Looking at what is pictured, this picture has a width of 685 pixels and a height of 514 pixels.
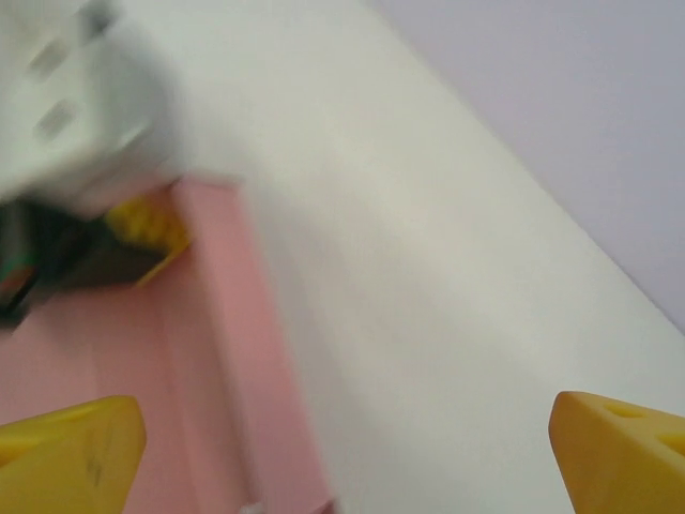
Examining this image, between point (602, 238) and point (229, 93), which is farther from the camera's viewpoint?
point (602, 238)

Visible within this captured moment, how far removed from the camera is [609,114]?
422mm

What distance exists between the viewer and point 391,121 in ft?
1.447

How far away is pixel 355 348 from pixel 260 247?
10.1 centimetres

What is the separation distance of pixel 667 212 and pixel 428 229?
261mm

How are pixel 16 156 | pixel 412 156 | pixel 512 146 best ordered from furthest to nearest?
1. pixel 512 146
2. pixel 412 156
3. pixel 16 156

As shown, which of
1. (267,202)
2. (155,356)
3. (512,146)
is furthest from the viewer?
(512,146)

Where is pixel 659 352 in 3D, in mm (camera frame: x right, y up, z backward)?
(354, -108, -464)

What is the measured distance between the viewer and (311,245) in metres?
0.326

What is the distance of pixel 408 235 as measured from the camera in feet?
1.239

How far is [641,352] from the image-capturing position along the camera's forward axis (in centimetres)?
45.0

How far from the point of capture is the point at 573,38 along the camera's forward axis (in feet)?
1.351

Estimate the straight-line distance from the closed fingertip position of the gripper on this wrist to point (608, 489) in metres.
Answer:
0.051

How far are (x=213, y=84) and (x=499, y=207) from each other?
314 millimetres

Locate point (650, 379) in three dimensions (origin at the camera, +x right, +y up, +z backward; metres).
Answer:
(0.322, -0.130, -0.436)

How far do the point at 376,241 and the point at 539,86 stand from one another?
0.895ft

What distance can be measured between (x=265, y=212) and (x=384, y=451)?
0.190 meters

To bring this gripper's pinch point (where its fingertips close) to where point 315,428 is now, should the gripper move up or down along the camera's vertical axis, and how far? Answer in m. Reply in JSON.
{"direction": "down", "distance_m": 0.074}

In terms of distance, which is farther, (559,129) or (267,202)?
(559,129)

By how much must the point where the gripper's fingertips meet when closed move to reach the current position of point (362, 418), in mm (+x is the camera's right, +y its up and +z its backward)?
(11, -74, -189)

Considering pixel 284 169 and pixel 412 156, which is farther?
pixel 412 156

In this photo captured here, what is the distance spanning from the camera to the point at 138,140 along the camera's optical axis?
0.116 metres

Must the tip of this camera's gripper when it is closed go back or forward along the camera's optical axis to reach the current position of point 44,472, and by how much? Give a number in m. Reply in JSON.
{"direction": "back", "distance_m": 0.028}

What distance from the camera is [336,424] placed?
273 mm

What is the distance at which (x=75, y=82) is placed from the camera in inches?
4.12

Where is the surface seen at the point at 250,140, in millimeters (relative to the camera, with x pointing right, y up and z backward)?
(-78, 96, -346)

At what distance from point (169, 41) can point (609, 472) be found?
40.9 centimetres
